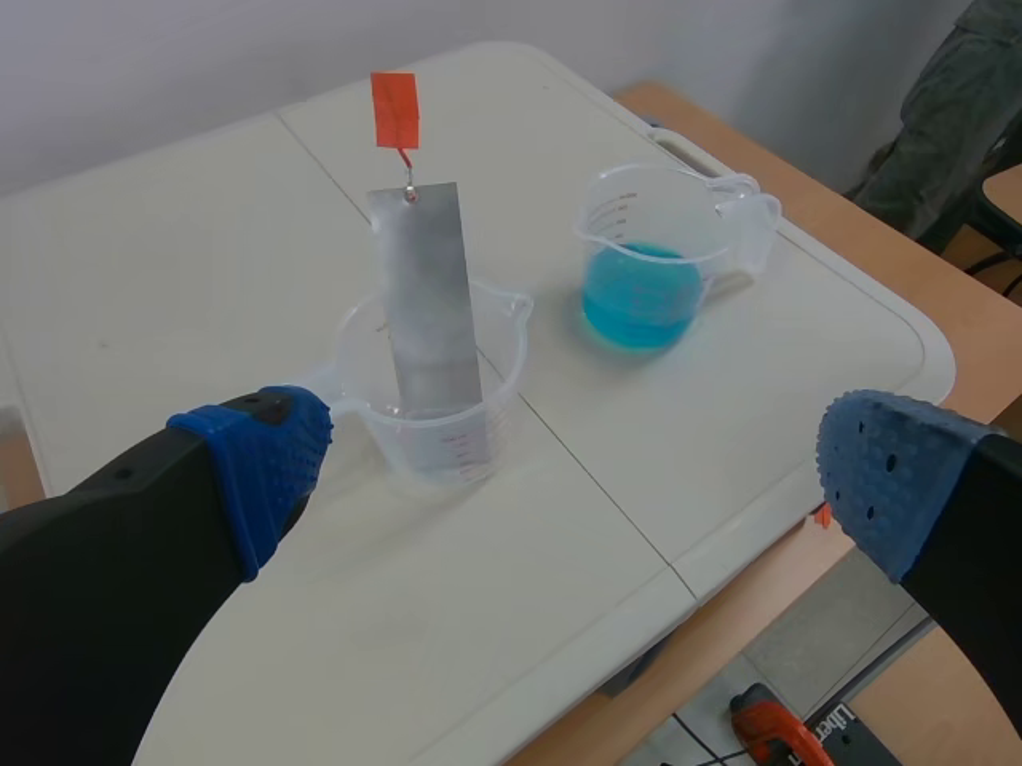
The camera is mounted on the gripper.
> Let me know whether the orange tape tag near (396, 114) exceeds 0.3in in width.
Yes
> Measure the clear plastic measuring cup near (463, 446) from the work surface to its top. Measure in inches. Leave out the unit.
3.3
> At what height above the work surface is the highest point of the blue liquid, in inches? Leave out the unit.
2.8
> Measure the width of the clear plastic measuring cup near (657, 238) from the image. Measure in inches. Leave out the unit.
4.2
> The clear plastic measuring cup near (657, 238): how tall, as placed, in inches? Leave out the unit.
3.2
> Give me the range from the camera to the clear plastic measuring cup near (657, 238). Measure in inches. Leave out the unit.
16.8
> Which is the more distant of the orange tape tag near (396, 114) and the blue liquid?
blue liquid
